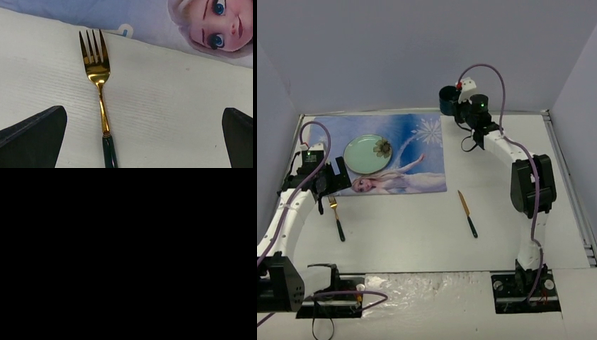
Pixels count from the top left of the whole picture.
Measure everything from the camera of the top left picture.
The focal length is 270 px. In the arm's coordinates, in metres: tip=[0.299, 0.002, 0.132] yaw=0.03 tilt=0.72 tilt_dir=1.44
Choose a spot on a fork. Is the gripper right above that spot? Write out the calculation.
Fork: at (103, 119)
Where the gripper would land: (132, 78)
Error right in the picture ≈ -0.029 m
Error up in the picture ≈ -0.041 m
Picture right, in the arm's axes = (cos(yaw), sin(yaw)) = (cos(0.03), sin(0.03)) = (1.000, 0.030)
Picture up, in the arm's axes = (-sin(yaw), cos(yaw)) = (-0.030, 1.000)
Move = error right * picture right + error up * picture up = -0.029 * (1.000, 0.030) + (-0.041) * (-0.030, 1.000) = (-0.028, -0.042) m
New position = tip + move = (0.299, 0.002) + (-0.028, -0.042) = (0.271, -0.040) m
Distance to move = sqrt((-0.028)^2 + (-0.042)^2) = 0.050 m
Lined up (within 0.02 m)? 0.050 >= 0.02, so no
